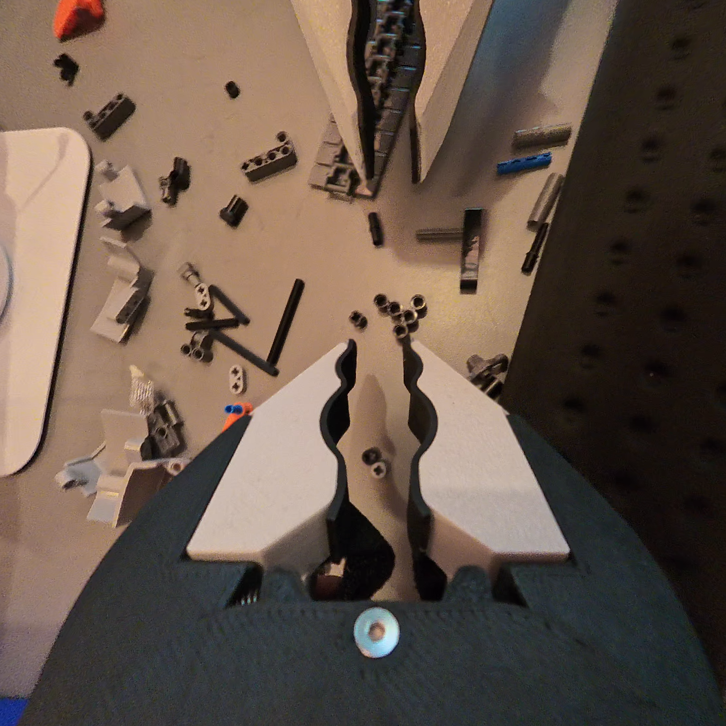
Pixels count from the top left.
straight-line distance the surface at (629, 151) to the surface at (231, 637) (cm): 20.0
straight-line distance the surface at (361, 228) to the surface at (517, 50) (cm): 11.5
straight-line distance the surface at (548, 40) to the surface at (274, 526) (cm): 24.5
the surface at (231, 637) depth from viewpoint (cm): 4.8
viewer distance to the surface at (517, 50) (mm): 185
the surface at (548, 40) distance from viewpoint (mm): 181
